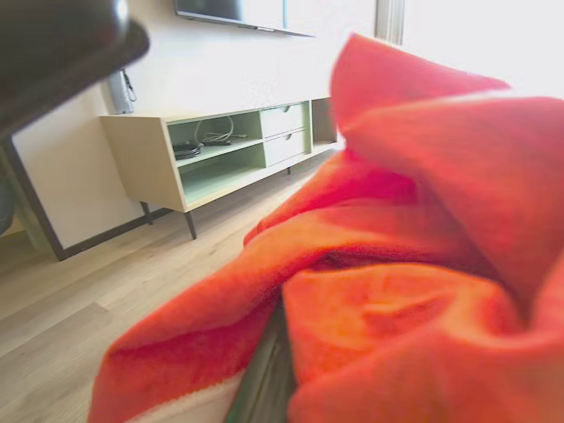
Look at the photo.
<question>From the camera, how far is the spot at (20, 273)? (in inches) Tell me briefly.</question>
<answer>The camera sees the spot at (20, 273) at a depth of 46.8 in.</answer>
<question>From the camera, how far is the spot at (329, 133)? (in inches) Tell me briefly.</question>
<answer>The camera sees the spot at (329, 133) at a depth of 82.0 in.</answer>
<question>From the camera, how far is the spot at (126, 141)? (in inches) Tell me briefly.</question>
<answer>The camera sees the spot at (126, 141) at a depth of 47.6 in.</answer>
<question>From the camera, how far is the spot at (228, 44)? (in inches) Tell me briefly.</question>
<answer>The camera sees the spot at (228, 44) at a depth of 62.3 in.</answer>
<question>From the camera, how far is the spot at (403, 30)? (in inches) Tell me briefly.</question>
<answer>The camera sees the spot at (403, 30) at a depth of 116.1 in.</answer>
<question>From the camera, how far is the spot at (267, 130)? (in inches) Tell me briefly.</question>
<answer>The camera sees the spot at (267, 130) at a depth of 59.7 in.</answer>
